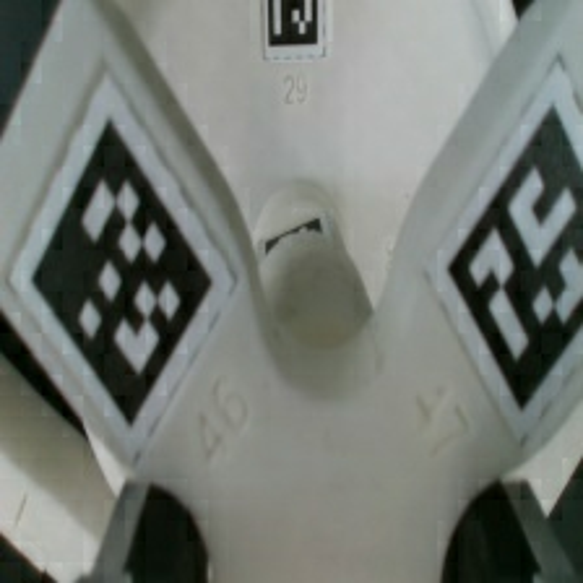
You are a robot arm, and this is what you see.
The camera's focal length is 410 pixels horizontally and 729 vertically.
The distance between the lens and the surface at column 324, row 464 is 6.4 cm.
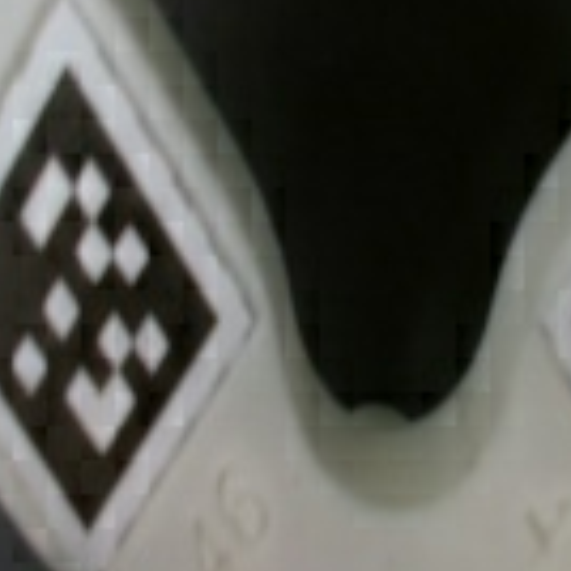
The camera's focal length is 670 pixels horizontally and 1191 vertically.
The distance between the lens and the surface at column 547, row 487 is 6.9 cm.
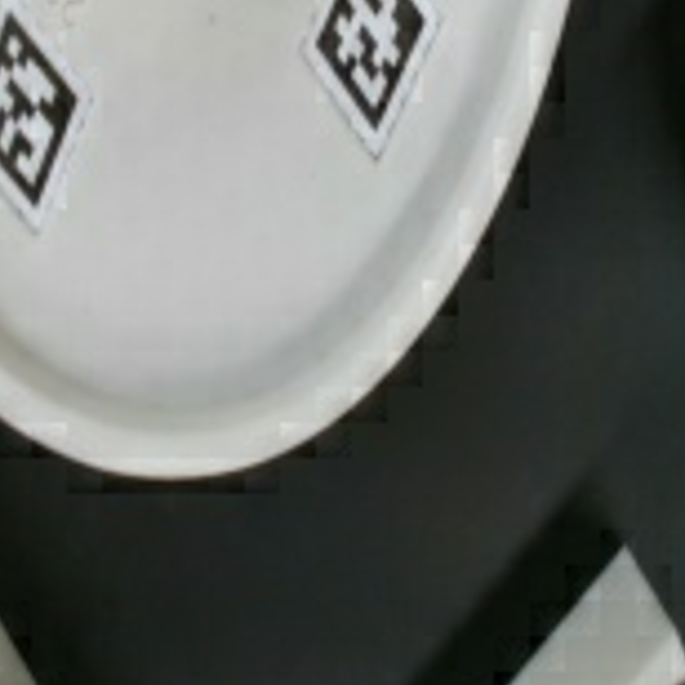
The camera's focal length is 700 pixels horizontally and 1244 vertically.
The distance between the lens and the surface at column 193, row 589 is 19.9 cm.
